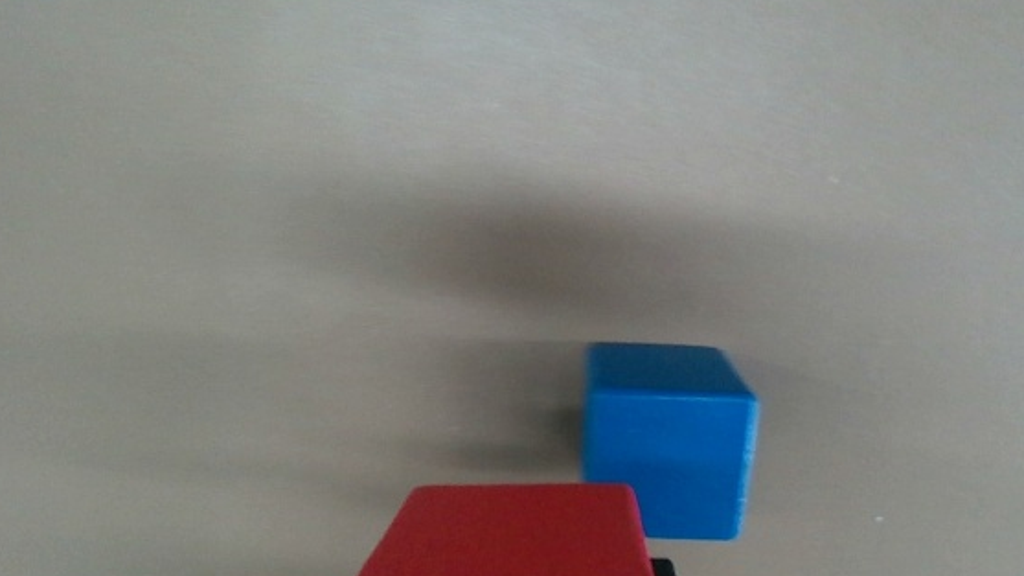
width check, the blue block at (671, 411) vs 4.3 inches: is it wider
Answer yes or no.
no
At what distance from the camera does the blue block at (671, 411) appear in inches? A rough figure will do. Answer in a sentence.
The blue block at (671, 411) sits 8 inches from the camera.
